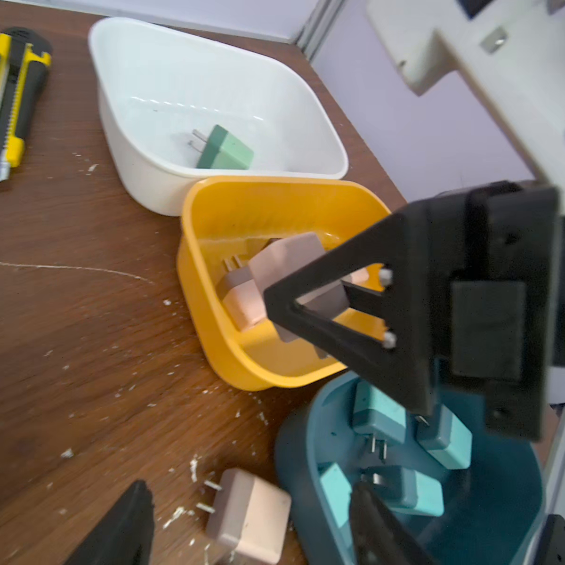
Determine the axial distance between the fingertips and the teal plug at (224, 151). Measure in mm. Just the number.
275

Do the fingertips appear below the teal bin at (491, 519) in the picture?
no

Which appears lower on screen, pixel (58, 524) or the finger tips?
pixel (58, 524)

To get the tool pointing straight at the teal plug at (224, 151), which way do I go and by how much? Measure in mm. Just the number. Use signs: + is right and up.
(-20, 75)

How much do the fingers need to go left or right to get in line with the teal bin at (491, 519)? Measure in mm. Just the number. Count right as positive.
213

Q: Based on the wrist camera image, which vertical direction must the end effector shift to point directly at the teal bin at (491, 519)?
down

